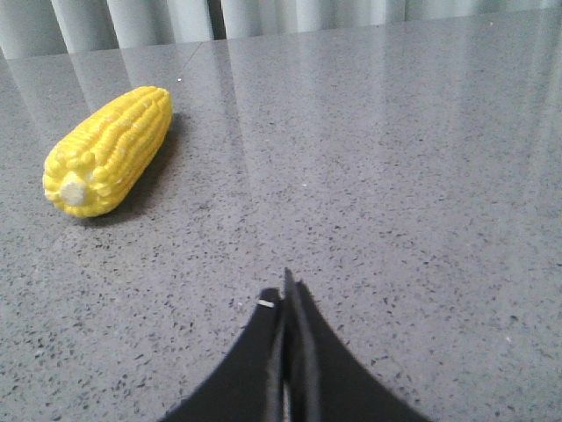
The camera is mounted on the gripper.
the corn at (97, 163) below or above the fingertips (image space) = above
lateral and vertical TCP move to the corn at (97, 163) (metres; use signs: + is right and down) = [-0.107, -0.004]
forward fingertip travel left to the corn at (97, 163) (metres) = 0.141
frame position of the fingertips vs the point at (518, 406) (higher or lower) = higher
